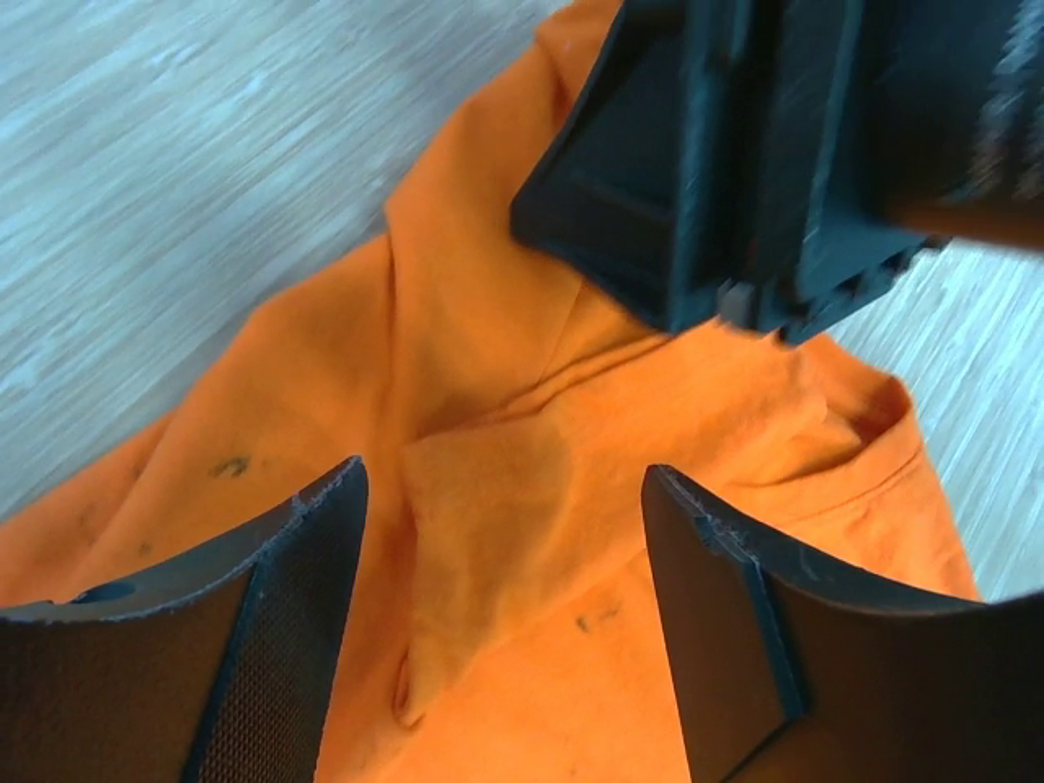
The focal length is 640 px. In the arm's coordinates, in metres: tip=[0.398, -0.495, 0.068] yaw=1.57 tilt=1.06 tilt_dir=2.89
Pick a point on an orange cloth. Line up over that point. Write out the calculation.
Orange cloth: at (506, 406)
Spot straight below the gripper: (482, 474)
Error right in the picture ≈ 0.010 m
Error up in the picture ≈ 0.019 m
Picture right, in the arm's axes = (cos(yaw), sin(yaw)) = (cos(1.57), sin(1.57)) = (0.001, 1.000)
Picture up, in the arm's axes = (-sin(yaw), cos(yaw)) = (-1.000, 0.001)
Move = error right · picture right + error up · picture up = 0.010 · (0.001, 1.000) + 0.019 · (-1.000, 0.001) = (-0.019, 0.010) m
New position = tip + move = (0.398, -0.495) + (-0.019, 0.010) = (0.379, -0.485) m
Length of the move = √((-0.019)² + 0.010²) = 0.021 m
Lined up before moving (within 0.02 m)? 0.021 ≥ 0.02, so no
